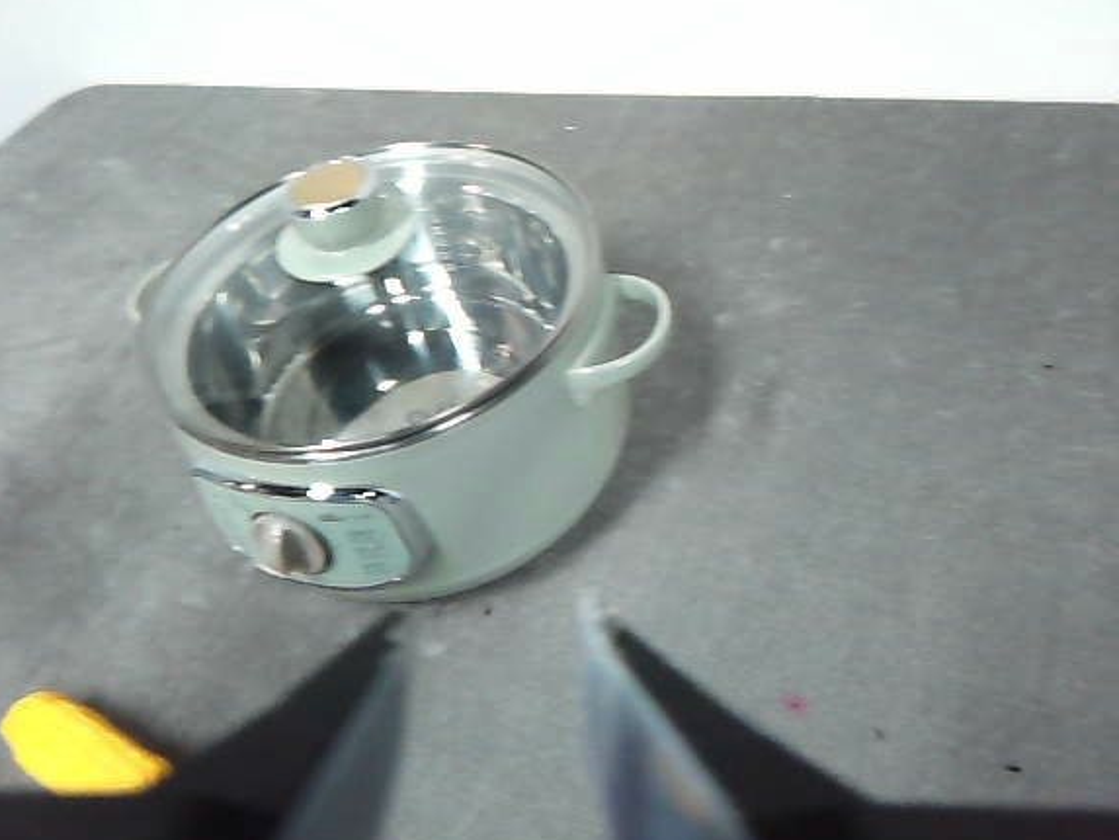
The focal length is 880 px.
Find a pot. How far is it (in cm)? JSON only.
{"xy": [438, 483], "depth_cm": 38.9}
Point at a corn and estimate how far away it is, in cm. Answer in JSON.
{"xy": [73, 745], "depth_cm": 43.1}
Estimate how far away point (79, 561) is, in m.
0.542
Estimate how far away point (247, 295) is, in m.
0.503
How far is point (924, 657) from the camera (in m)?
0.404
